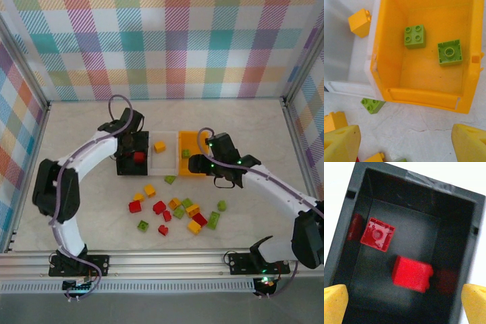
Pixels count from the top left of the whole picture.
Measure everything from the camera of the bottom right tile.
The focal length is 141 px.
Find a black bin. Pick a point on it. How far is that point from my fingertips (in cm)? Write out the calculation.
Where the fingertips would meet: pixel (404, 291), depth ≈ 9.3 cm
Black bin: pixel (339, 249), depth ≈ 10.8 cm
Forward = object depth - fingertip depth = 10.8 - 9.3 = 1.5 cm
Right of the fingertips ≈ -5.0 cm
Down from the fingertips ≈ -2.7 cm
Total distance = sqrt(forward^2 + right^2 + down^2) = sqrt(1.5^2 + (-5.0)^2 + (-2.7)^2) = 5.9 cm
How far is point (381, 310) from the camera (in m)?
0.18
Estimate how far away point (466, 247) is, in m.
0.12
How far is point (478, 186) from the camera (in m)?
0.21
